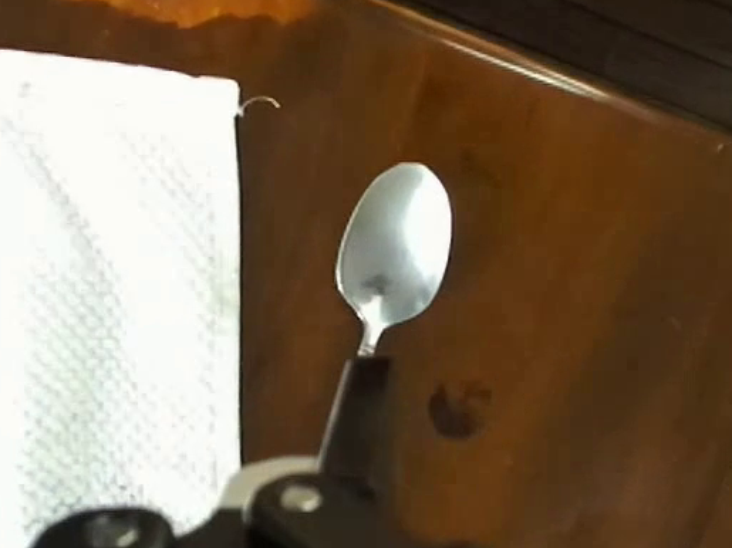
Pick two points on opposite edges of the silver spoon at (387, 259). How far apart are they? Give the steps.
Physical span ≈ 3.5 cm
Edges: (340, 247), (443, 273)
Apparent span = sqrt((443 - 340)^2 + (273 - 247)^2) = 106 px
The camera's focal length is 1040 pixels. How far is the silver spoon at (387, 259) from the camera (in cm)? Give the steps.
Depth = focal length * physical span / apparent span = 1040 * 3.5 / 106 = 34.3 cm
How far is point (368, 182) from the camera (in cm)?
34.0
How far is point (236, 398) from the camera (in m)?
0.345
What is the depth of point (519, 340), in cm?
35.1
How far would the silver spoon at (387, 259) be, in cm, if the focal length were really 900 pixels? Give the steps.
Depth = focal length * physical span / apparent span = 900 * 3.5 / 106 = 29.7 cm
